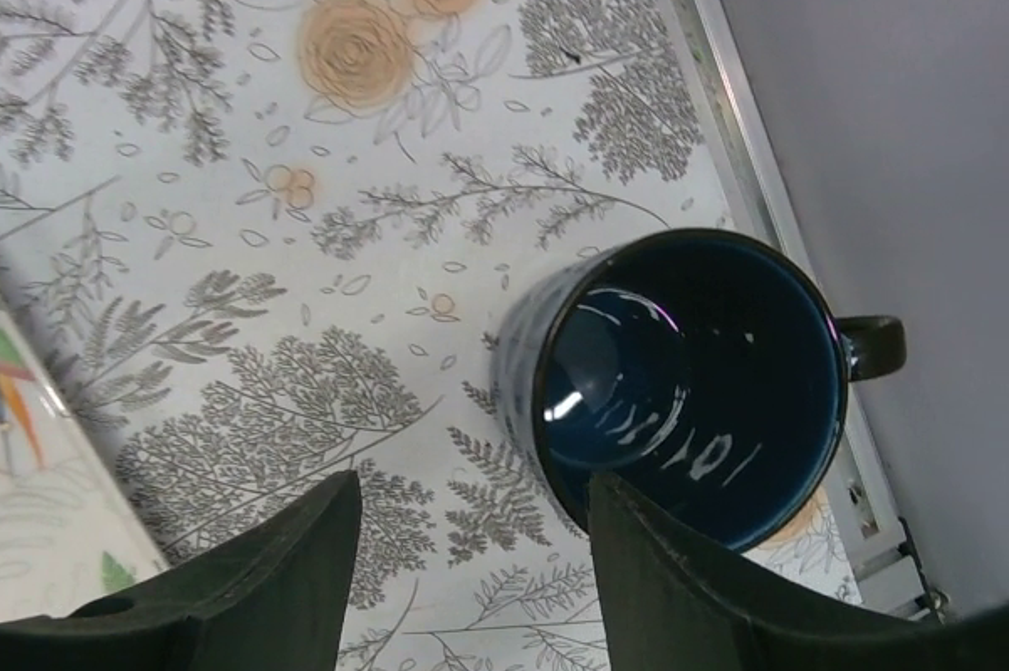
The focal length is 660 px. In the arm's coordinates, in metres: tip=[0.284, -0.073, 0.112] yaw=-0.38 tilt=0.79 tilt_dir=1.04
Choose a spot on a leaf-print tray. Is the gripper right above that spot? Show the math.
Leaf-print tray: pixel (44, 535)
Where the gripper would land: (435, 427)
Offset right in the image: about -0.137 m
Offset up in the image: about -0.035 m
Image right, in the arm's axes = (cos(yaw), sin(yaw)) = (cos(-0.38), sin(-0.38)) = (0.929, -0.371)
Image up, in the arm's axes = (-sin(yaw), cos(yaw)) = (0.371, 0.929)
Move = offset right * image right + offset up * image up = -0.137 * (0.929, -0.371) + (-0.035) * (0.371, 0.929) = (-0.140, 0.018) m
Target = tip + move = (0.284, -0.073) + (-0.140, 0.018) = (0.144, -0.055) m
Distance to move = sqrt((-0.140)^2 + 0.018^2) = 0.141 m
Lined up (within 0.02 m)? 0.141 >= 0.02, so no
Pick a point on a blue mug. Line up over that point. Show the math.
Blue mug: pixel (682, 361)
Where the gripper would land: (435, 427)
Offset right in the image: about 0.089 m
Offset up in the image: about 0.025 m
Image right, in the arm's axes = (cos(yaw), sin(yaw)) = (cos(-0.38), sin(-0.38)) = (0.929, -0.371)
Image up, in the arm's axes = (-sin(yaw), cos(yaw)) = (0.371, 0.929)
Move = offset right * image right + offset up * image up = 0.089 * (0.929, -0.371) + 0.025 * (0.371, 0.929) = (0.092, -0.010) m
Target = tip + move = (0.284, -0.073) + (0.092, -0.010) = (0.376, -0.083) m
Distance to move = sqrt(0.092^2 + (-0.010)^2) = 0.093 m
Lined up before moving (within 0.02 m)? 0.093 >= 0.02, so no
